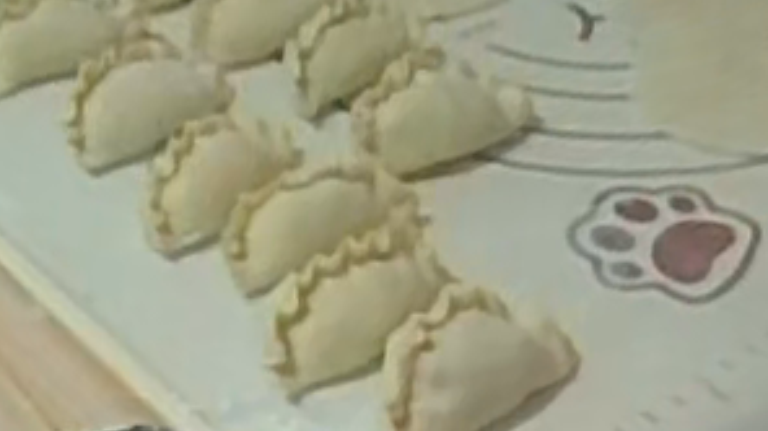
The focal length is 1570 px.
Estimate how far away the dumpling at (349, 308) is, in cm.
39.9
